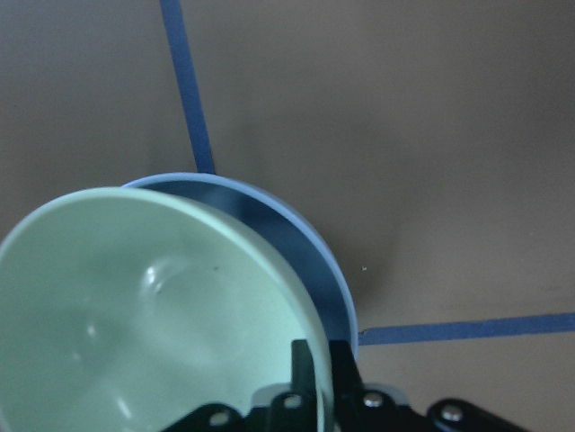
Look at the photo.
offset from gripper axis to the green bowl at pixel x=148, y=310 (millimeters): left 80, then up 7
remaining stroke from the gripper tips to the green bowl (millimeters): 43
